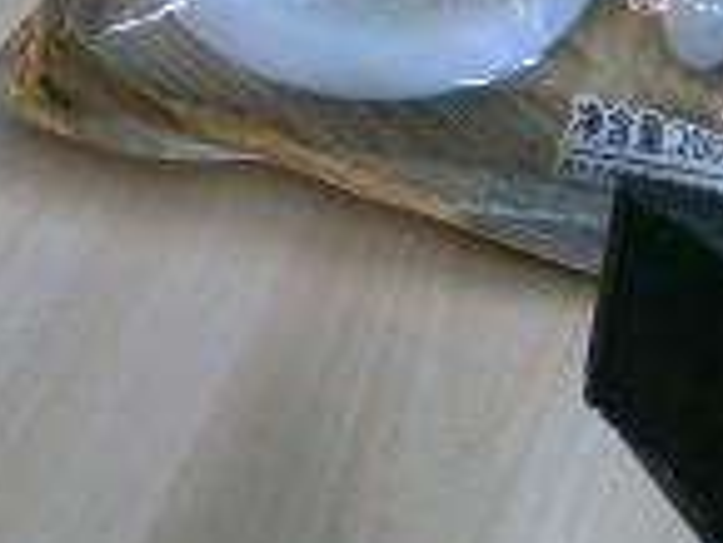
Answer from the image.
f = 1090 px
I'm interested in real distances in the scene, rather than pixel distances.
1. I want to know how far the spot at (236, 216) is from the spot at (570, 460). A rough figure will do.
7 cm
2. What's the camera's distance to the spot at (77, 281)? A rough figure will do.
18 cm
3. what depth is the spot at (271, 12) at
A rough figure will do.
19 cm
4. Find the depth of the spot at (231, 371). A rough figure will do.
18 cm
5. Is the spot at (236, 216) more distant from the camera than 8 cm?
yes
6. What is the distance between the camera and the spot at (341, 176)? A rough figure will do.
19 cm
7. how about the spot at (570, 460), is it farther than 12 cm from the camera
yes
